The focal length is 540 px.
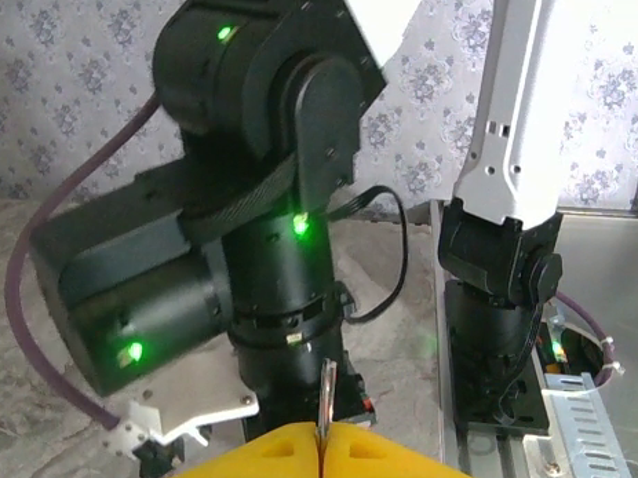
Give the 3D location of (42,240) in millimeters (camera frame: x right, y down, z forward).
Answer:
(-98, 1, 189)

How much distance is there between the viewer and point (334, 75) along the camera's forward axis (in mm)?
190

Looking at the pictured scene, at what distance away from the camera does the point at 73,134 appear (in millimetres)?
816

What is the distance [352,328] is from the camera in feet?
1.715

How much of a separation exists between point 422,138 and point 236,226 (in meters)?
0.579

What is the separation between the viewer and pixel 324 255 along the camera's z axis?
0.791 feet

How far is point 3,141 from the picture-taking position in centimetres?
83.9

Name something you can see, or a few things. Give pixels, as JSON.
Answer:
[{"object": "keyring", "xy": [327, 408]}]

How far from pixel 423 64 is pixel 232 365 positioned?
0.532 m

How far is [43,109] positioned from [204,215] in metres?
0.738

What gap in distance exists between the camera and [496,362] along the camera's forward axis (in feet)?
1.486

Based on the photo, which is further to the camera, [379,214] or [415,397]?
[379,214]

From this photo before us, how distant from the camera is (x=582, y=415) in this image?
0.424m

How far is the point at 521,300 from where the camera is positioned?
411 millimetres

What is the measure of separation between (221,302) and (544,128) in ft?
0.838

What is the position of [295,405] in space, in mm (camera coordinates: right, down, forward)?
(-11, 80, 257)

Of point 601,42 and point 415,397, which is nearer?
point 415,397

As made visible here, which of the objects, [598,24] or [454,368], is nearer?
[454,368]
